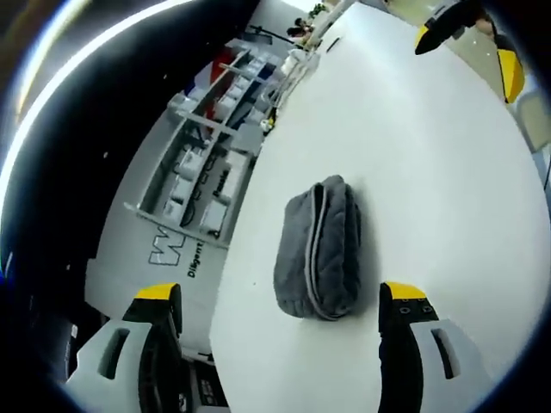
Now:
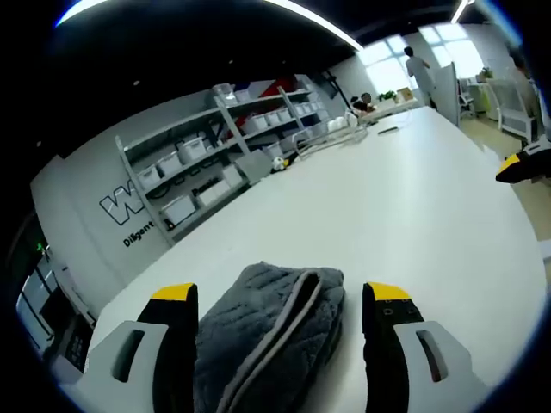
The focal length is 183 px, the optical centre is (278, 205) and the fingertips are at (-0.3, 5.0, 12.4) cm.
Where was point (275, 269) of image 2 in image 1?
[299, 196]
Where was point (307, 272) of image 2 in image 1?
[314, 186]
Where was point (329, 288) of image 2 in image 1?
[332, 188]
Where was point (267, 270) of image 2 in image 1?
[296, 200]
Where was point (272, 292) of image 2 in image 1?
[303, 209]
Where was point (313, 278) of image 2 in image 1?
[319, 187]
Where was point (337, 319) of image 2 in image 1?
[351, 203]
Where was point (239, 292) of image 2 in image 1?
[288, 222]
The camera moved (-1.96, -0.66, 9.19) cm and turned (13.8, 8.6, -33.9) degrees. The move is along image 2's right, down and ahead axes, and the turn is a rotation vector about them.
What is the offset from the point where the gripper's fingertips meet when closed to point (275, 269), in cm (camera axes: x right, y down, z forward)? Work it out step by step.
Match in image 1: (299, 196)
Lens distortion: too large to triangulate
Depth: about 17.0 cm
Right of the camera: about -0.4 cm
Down from the camera: about 6.2 cm
From the fingertips = (right, down, depth) - fingertips = (-0.4, 6.2, 17.0) - (-0.3, 5.0, 12.4) = (-0.1, 1.2, 4.6) cm
Between the fingers? no
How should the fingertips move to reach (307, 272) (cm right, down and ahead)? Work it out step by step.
Match in image 1: (314, 186)
Lens distortion: too large to triangulate
Depth: about 13.6 cm
Right of the camera: about 2.2 cm
Down from the camera: about 5.3 cm
From the fingertips = (right, down, depth) - fingertips = (2.2, 5.3, 13.6) - (-0.3, 5.0, 12.4) = (2.5, 0.3, 1.2) cm
Between the fingers? maybe
